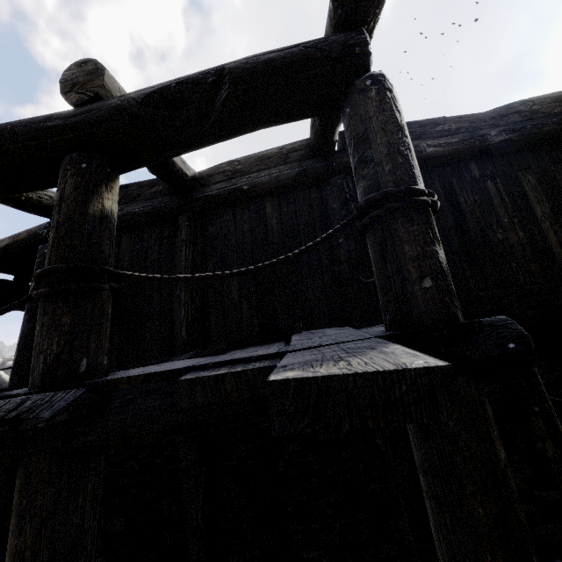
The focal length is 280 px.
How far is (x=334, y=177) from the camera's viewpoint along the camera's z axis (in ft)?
13.7

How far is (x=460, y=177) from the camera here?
418 centimetres

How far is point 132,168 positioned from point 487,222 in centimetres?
448

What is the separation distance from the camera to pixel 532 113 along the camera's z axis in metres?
4.30

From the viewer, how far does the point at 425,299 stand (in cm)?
158

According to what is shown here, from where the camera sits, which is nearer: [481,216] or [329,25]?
[329,25]

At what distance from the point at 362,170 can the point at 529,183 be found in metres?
3.78

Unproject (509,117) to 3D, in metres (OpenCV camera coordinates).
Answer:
(3.53, -2.52, 4.33)

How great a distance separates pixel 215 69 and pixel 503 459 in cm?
302

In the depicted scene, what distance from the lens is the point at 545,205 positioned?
395 cm

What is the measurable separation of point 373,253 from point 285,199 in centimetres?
273

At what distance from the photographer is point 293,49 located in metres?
2.06

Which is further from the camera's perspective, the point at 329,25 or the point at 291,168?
the point at 291,168

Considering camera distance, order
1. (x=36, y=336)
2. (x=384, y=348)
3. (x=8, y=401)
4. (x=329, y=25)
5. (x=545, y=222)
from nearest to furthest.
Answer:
1. (x=384, y=348)
2. (x=8, y=401)
3. (x=36, y=336)
4. (x=329, y=25)
5. (x=545, y=222)

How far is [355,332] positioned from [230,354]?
908mm

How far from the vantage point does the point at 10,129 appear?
85.6 inches

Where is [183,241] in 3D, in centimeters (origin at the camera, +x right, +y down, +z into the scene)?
(-144, -59, 417)

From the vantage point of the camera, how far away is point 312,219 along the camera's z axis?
418cm

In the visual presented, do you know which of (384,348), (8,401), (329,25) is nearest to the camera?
(384,348)

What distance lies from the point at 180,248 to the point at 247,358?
3087 mm

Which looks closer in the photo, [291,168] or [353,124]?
[353,124]

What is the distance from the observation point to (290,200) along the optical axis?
429 cm

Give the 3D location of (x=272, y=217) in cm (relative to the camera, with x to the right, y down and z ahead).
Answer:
(-13, -96, 425)
